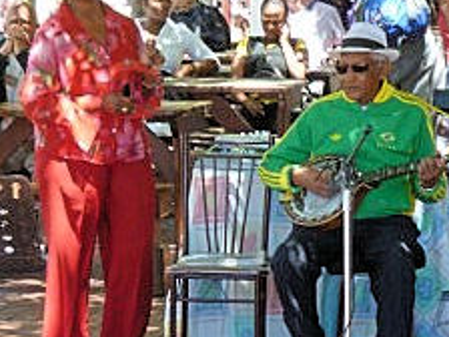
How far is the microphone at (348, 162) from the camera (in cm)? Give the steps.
Edges: (363, 128), (348, 187)
Physical size across the view ≈ 22.9 cm
Size in the image = sqrt((363 - 348)^2 + (187 - 128)^2) = 61 px
Focal length ≈ 2100 px
Depth = focal length * physical size / size in the image = 2100 * 22.9 / 61 = 788.4 cm
